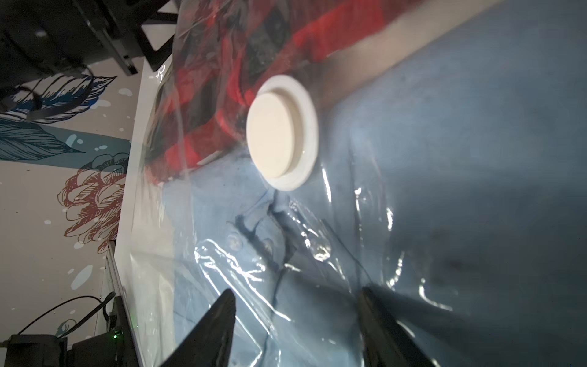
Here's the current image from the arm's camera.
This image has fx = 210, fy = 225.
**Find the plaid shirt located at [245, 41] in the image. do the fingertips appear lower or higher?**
Lower.

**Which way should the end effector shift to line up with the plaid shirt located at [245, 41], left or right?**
Left.

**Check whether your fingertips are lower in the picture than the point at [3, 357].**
No.

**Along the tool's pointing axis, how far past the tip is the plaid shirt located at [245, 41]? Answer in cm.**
About 10.8 centimeters.

